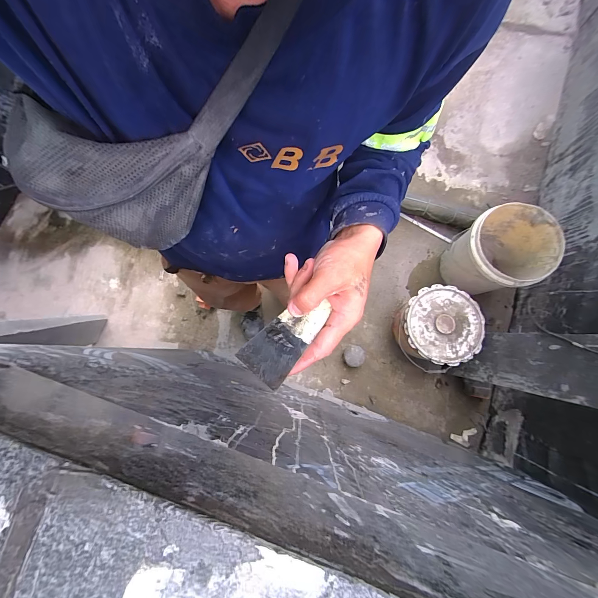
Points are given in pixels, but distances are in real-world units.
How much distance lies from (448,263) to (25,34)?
4.776 ft

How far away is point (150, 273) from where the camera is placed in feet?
4.568

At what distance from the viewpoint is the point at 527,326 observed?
1220mm

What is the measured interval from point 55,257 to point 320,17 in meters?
1.725

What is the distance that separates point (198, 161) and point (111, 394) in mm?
360

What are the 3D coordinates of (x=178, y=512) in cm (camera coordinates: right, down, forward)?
(-7.0, 12.3, 16.7)

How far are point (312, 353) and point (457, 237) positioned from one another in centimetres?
126.2

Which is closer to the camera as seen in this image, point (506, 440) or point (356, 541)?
point (356, 541)

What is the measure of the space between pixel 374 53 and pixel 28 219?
1.875 meters

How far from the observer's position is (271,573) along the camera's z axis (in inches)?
6.32

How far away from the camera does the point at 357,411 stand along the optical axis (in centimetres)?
114.5

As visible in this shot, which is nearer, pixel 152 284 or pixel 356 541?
pixel 356 541

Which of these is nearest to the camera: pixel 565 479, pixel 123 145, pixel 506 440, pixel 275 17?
pixel 275 17

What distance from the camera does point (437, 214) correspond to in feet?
4.745

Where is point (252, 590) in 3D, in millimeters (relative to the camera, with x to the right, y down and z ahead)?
(-26, 161, 159)

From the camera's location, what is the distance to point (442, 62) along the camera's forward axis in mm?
224

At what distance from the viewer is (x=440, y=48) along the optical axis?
213mm

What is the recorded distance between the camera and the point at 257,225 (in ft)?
1.246

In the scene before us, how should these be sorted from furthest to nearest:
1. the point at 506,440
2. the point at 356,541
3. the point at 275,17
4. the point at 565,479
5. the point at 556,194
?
the point at 556,194 > the point at 506,440 > the point at 565,479 > the point at 356,541 > the point at 275,17

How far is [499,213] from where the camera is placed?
114.5 centimetres

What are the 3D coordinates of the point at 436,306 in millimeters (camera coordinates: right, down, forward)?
(549, 28, 1151)

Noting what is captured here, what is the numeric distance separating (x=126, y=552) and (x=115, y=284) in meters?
1.462

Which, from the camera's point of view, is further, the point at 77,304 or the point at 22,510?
the point at 77,304
